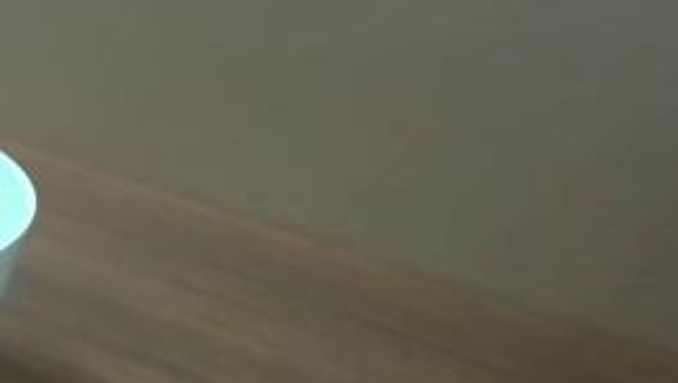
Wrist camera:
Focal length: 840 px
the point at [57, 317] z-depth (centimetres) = 44
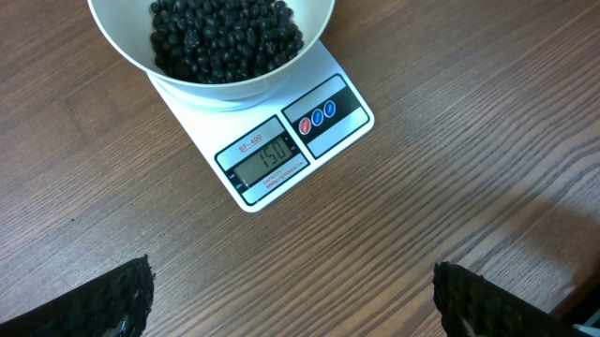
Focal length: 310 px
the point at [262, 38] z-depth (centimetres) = 24
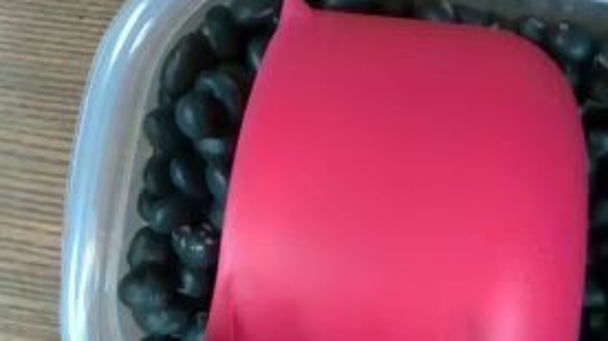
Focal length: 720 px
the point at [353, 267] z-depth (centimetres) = 12
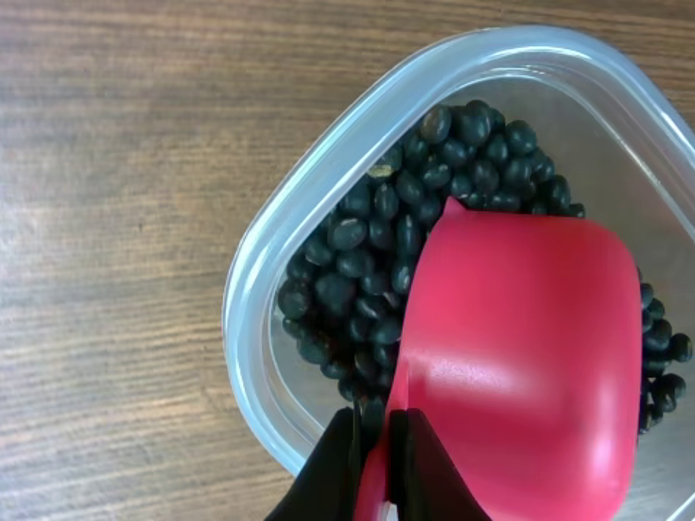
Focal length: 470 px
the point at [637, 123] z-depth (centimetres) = 18
